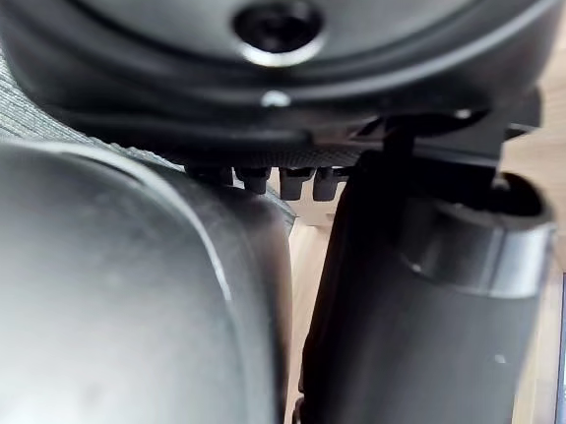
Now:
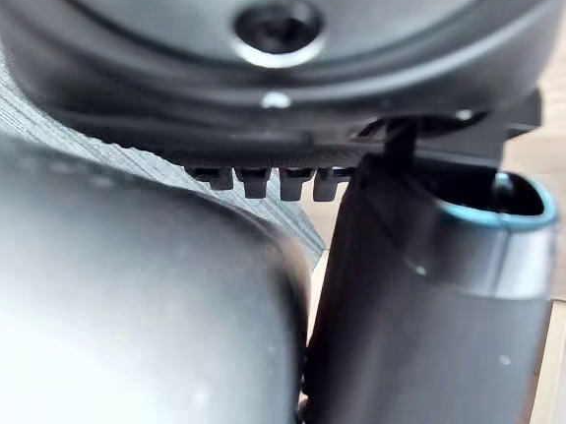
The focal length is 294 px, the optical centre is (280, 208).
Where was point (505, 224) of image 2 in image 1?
moved
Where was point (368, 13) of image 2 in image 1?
moved
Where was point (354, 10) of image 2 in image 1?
moved
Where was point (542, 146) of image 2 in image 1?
hidden
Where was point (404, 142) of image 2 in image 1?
on the gripper
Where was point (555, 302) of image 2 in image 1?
hidden
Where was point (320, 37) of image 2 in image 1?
moved
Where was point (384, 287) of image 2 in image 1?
on the gripper
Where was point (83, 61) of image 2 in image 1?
on the gripper
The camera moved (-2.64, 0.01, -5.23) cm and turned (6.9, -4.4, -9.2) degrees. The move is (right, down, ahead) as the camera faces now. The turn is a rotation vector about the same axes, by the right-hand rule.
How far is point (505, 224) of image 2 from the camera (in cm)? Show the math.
In image 1: it moved, so can't triangulate
Depth by eye: about 4.2 cm
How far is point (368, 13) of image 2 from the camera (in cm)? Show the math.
In image 1: it moved, so can't triangulate
Depth by eye: about 4.2 cm
